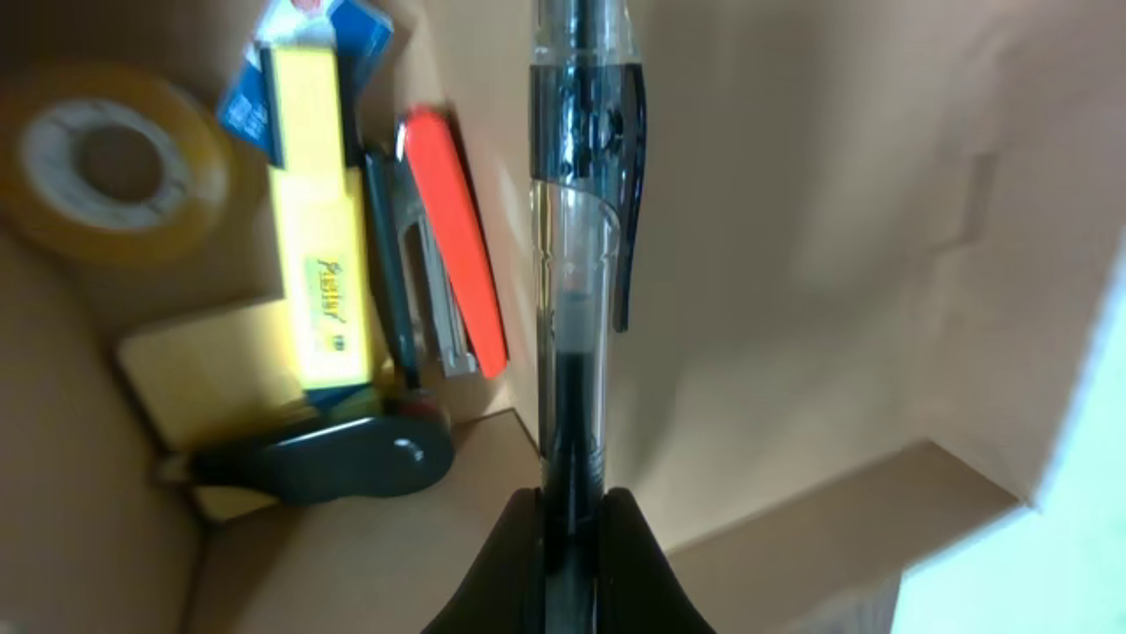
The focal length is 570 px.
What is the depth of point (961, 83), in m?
0.143
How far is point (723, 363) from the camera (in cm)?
15.2
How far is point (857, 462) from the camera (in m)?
0.198
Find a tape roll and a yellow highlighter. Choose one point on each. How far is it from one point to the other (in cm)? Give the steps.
Tape roll: pixel (118, 212), depth ≈ 16.2 cm
Yellow highlighter: pixel (314, 161), depth ≈ 15.9 cm
Offset across the image ≈ 5.9 cm
Depth offset = 16.2 − 15.9 = 0.3 cm
Distance = √(offset across the image² + depth offset²) = √(5.9² + 0.3²) = 5.9 cm
